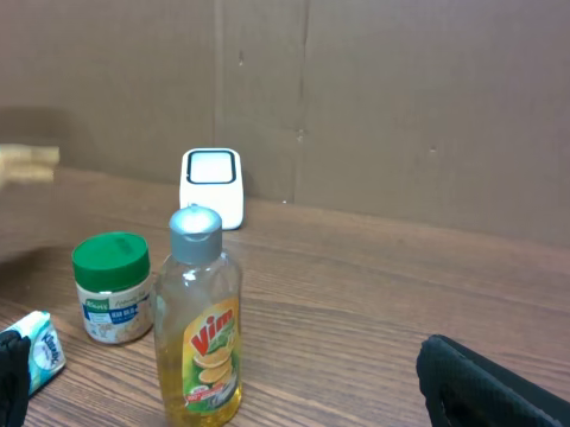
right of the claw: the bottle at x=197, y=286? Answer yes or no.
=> No.
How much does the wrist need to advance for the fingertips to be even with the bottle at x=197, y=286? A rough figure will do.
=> 0.12 meters.
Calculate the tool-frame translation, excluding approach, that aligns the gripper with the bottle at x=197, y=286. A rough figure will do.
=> 0.02 meters to the left and 0.06 meters down.
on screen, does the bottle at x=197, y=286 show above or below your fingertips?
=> Above.
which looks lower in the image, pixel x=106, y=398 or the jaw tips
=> Pixel x=106, y=398.
